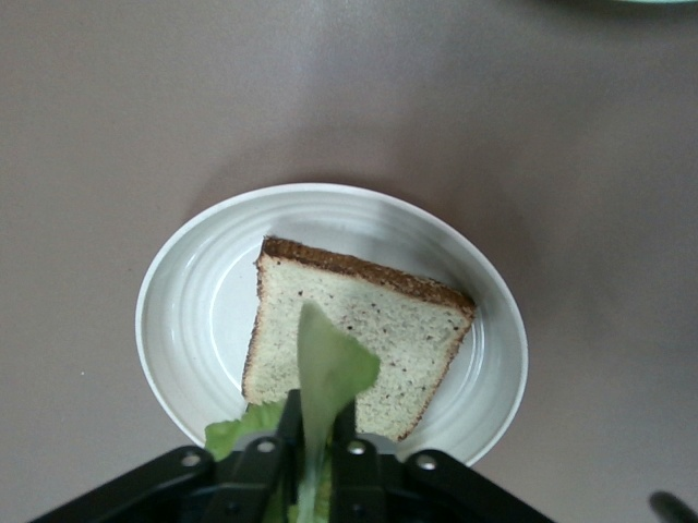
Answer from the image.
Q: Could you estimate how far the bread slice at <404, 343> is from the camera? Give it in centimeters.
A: Approximately 21.3cm
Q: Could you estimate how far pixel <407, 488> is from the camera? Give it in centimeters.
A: Approximately 10.7cm
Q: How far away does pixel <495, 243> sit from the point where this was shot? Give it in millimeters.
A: Approximately 202mm
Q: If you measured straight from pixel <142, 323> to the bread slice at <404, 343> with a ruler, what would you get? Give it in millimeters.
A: Approximately 135mm
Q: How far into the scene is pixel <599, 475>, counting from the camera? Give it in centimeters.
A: Approximately 26.1cm
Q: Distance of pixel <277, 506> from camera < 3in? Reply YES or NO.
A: NO
